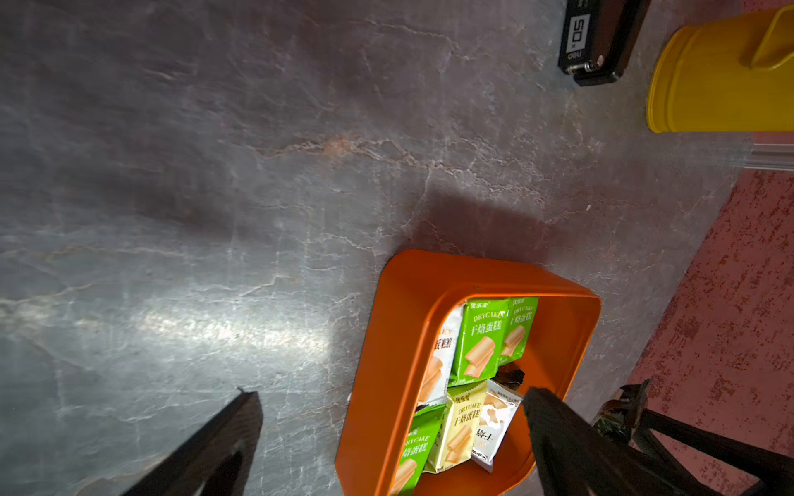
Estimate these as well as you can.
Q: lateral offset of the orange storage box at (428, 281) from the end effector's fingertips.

Roughly 1.9 centimeters right for the orange storage box at (428, 281).

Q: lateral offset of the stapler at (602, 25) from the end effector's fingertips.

Roughly 13.5 centimeters right for the stapler at (602, 25).

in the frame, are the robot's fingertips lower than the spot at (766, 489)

No.

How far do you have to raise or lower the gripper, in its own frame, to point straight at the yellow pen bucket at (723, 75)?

The up/down offset of the yellow pen bucket at (723, 75) from the tool axis, in gripper coordinates, is 10.3 centimeters up.

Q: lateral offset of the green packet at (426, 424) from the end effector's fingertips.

Roughly 2.4 centimeters right for the green packet at (426, 424).

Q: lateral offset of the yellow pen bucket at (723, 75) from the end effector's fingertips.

Roughly 27.4 centimeters right for the yellow pen bucket at (723, 75).

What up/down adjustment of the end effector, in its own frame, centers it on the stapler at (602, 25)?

In the gripper's own frame, the vertical correction needed to align with the stapler at (602, 25) is 12.7 centimeters up.

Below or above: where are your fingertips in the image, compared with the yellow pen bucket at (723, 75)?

The fingertips appear below the yellow pen bucket at (723, 75) in the image.

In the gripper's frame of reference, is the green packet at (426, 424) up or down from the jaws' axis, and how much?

The gripper's vertical error to the green packet at (426, 424), expressed in its own frame, is 11.5 centimeters down.

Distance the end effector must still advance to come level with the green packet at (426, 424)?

It's 6.6 centimeters.

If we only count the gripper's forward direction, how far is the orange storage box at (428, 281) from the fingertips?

7.0 centimeters.

